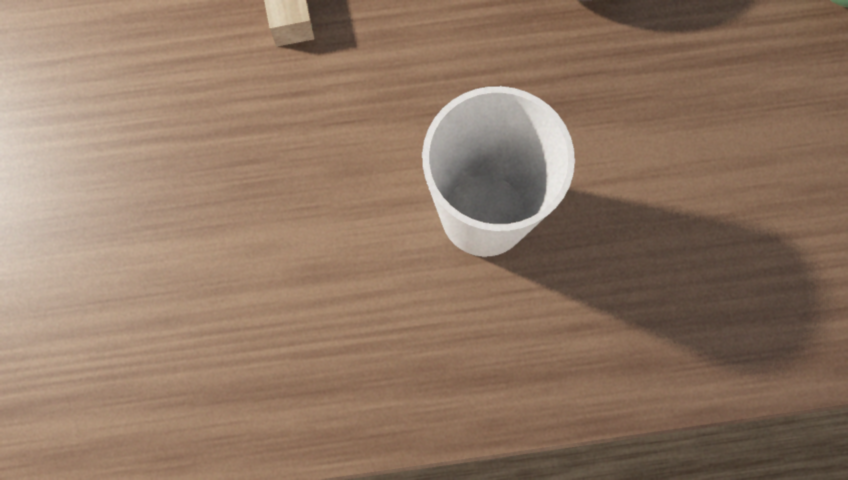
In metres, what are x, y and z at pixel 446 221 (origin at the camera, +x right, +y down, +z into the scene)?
(0.011, -0.009, 0.474)

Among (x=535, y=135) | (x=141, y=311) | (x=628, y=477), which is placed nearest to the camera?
(x=535, y=135)

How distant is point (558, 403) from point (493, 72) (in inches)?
7.86

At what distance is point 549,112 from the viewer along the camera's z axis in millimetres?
446

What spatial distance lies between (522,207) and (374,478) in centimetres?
65.3

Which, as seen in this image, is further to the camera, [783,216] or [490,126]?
[783,216]

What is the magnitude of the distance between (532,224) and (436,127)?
65mm

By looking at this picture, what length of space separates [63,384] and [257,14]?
0.805 feet

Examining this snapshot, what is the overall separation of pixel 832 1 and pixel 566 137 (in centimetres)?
23.3

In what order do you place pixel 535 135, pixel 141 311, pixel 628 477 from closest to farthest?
1. pixel 535 135
2. pixel 141 311
3. pixel 628 477

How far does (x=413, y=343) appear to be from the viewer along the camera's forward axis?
52.1 cm

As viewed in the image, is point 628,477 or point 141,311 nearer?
point 141,311

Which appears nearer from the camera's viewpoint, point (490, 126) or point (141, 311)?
point (490, 126)

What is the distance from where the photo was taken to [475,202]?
53.7 cm

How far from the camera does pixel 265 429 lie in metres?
0.510

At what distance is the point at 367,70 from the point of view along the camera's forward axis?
56.0cm

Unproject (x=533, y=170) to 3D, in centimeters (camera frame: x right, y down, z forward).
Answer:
(5.9, -3.7, 50.0)

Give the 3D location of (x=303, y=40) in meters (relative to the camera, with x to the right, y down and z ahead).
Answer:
(-0.073, -0.121, 0.564)

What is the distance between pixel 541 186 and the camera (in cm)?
49.3

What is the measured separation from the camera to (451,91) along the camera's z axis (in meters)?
0.557

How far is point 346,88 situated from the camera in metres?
0.558

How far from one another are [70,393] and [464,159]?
254mm

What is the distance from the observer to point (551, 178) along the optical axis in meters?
0.472
